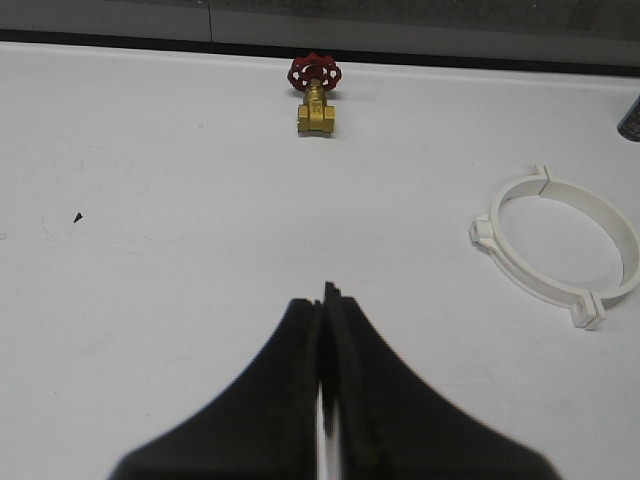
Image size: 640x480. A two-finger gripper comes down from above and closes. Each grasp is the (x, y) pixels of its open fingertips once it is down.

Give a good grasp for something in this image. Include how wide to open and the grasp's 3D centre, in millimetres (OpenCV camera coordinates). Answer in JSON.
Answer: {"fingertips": [[292, 101], [334, 99]], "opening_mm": 42, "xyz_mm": [-7, -114, 475]}

